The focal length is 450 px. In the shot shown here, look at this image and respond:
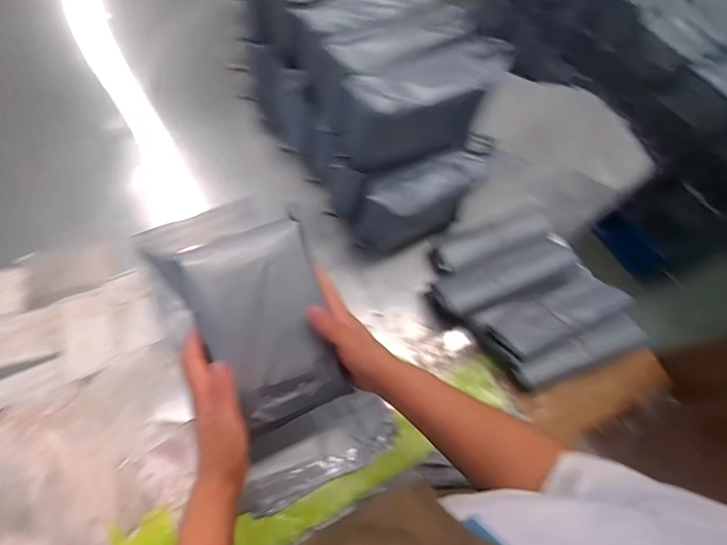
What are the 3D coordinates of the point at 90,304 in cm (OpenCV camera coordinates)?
(-39.7, 4.7, 61.7)

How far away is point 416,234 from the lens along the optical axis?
70.2 cm

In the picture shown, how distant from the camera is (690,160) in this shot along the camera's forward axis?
1.128 m

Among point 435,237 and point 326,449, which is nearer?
point 326,449

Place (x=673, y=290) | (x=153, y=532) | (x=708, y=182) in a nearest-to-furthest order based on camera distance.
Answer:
(x=153, y=532) < (x=708, y=182) < (x=673, y=290)

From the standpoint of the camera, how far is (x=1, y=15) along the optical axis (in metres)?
0.847

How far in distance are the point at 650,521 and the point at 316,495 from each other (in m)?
0.392

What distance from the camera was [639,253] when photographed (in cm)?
131.6

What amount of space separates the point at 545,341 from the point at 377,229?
28.6 centimetres

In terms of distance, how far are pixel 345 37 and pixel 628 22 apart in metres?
0.833

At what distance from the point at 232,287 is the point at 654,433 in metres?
0.697

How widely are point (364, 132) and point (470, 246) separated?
0.794ft

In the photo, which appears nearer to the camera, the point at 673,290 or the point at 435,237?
the point at 435,237

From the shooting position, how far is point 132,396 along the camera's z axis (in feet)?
1.897

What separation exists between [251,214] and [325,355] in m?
0.351

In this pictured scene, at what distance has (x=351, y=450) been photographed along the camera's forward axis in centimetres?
58.0

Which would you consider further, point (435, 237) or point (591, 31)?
point (591, 31)

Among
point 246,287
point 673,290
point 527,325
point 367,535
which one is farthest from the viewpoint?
point 673,290

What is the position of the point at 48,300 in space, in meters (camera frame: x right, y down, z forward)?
(-0.470, 0.042, 0.627)

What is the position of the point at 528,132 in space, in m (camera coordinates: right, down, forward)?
(0.346, -0.299, 0.991)

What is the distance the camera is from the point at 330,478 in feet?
1.859

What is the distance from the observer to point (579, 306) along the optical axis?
729mm

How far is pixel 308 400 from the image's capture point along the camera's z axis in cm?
44.9
